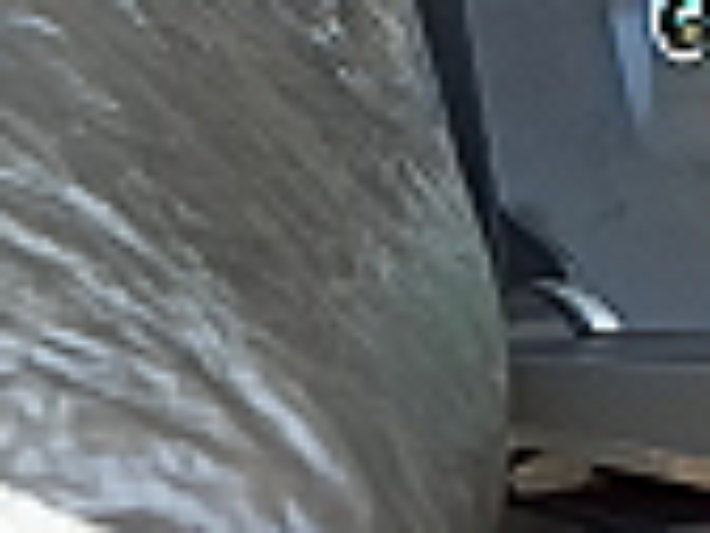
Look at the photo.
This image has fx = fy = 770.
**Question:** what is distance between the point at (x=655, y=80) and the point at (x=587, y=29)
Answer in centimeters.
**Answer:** ~6.4 cm

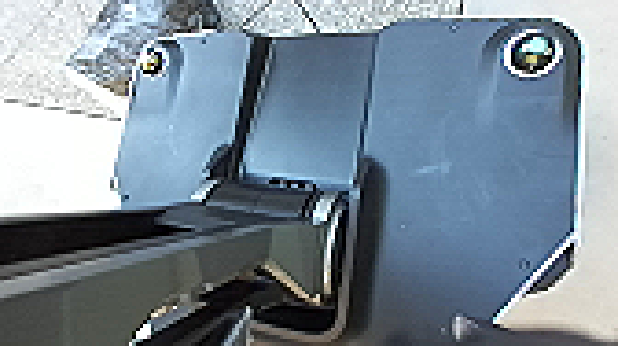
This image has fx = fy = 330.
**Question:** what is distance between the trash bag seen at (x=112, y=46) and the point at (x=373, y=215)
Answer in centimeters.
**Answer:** ~62.9 cm

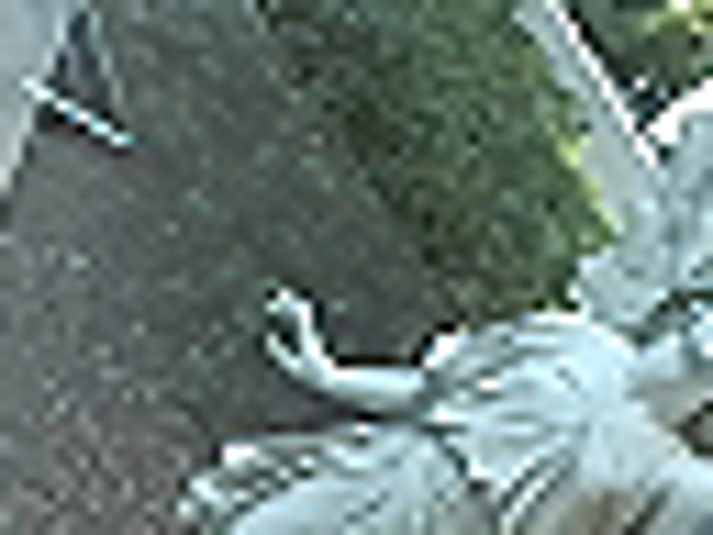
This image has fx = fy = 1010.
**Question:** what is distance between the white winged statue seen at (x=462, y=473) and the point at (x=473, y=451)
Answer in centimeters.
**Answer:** ~2.4 cm

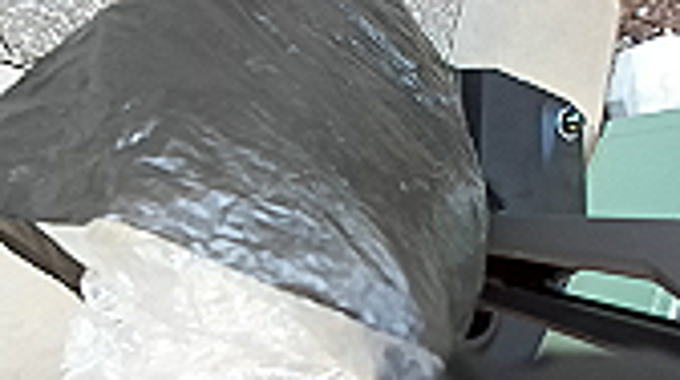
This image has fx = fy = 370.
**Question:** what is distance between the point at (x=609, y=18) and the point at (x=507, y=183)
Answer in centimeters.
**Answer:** ~95.6 cm

